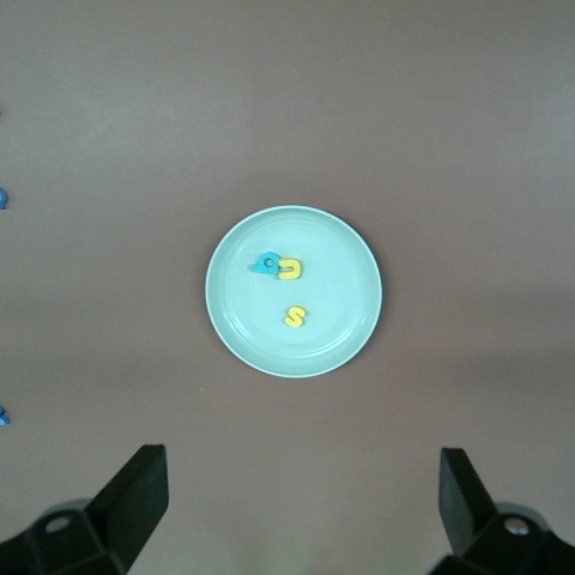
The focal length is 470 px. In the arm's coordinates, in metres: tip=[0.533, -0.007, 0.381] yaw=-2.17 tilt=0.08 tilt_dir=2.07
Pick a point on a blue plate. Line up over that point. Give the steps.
Blue plate: at (337, 288)
Spot straight below the gripper: (337, 279)
Gap right in the image ≈ -0.001 m
Gap up in the image ≈ -0.009 m
Image right, in the arm's axes = (cos(yaw), sin(yaw)) = (cos(-2.17), sin(-2.17)) = (-0.564, -0.826)
Image up, in the arm's axes = (-sin(yaw), cos(yaw)) = (0.826, -0.564)
Move = gap right · image right + gap up · image up = -0.001 · (-0.564, -0.826) + (-0.009) · (0.826, -0.564) = (-0.007, 0.006) m
New position = tip + move = (0.533, -0.007) + (-0.007, 0.006) = (0.526, -0.001) m
Distance to move = √((-0.007)² + 0.006²) = 0.009 m
Lined up to begin with (within 0.02 m)? 0.009 < 0.02, so yes
